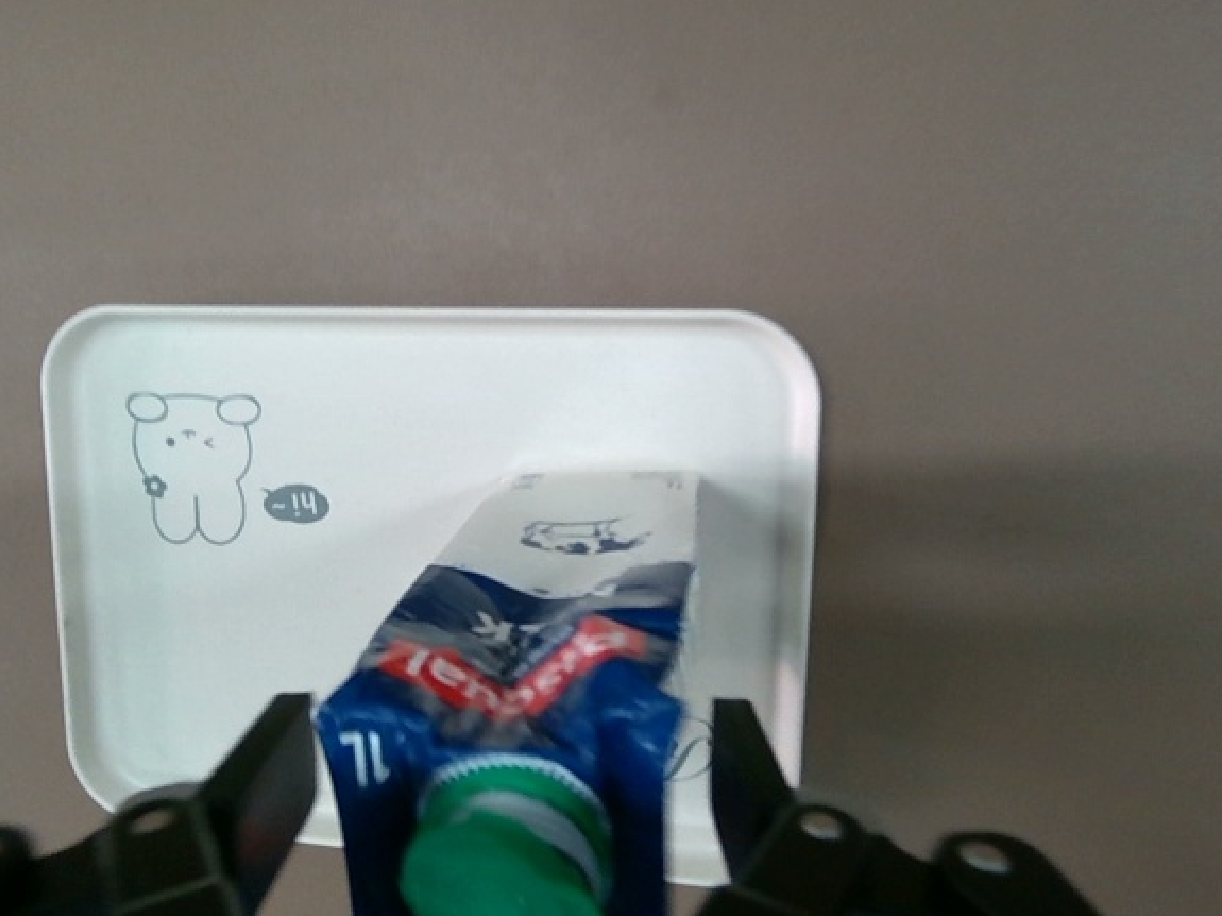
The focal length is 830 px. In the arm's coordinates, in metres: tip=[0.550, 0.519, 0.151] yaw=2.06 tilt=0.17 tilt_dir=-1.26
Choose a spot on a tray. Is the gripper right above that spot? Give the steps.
Tray: pixel (345, 434)
Where the gripper would land: (520, 731)
Error right in the image ≈ -0.106 m
Error up in the image ≈ 0.045 m
Image right, in the arm's axes = (cos(yaw), sin(yaw)) = (cos(2.06), sin(2.06)) = (-0.470, 0.883)
Image up, in the arm's axes = (-sin(yaw), cos(yaw)) = (-0.883, -0.470)
Move = error right · image right + error up · image up = -0.106 · (-0.470, 0.883) + 0.045 · (-0.883, -0.470) = (0.010, -0.115) m
New position = tip + move = (0.550, 0.519) + (0.010, -0.115) = (0.560, 0.404) m
Distance to move = √(0.010² + (-0.115)²) = 0.115 m
Lined up (within 0.02 m)? 0.115 ≥ 0.02, so no
